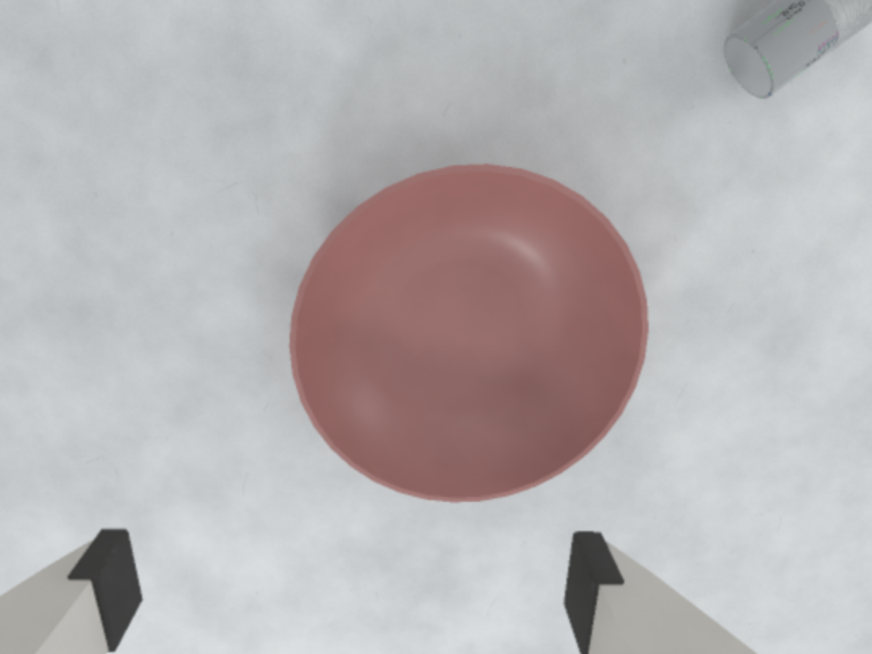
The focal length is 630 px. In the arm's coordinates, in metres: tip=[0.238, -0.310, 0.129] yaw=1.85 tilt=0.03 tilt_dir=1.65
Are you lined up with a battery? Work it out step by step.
Battery: pixel (793, 39)
Spot straight below the gripper: (370, 281)
Gap right in the picture ~ 0.180 m
Gap up in the picture ~ 0.108 m
Picture right, in the arm's axes = (cos(yaw), sin(yaw)) = (cos(1.85), sin(1.85)) = (-0.276, 0.961)
Picture up, in the arm's axes = (-sin(yaw), cos(yaw)) = (-0.961, -0.276)
Move = gap right * picture right + gap up * picture up = 0.180 * (-0.276, 0.961) + 0.108 * (-0.961, -0.276) = (-0.153, 0.143) m
New position = tip + move = (0.238, -0.310) + (-0.153, 0.143) = (0.085, -0.167) m
Length of the move = sqrt((-0.153)**2 + 0.143**2) = 0.209 m
Lined up (within 0.02 m)? 0.209 >= 0.02, so no
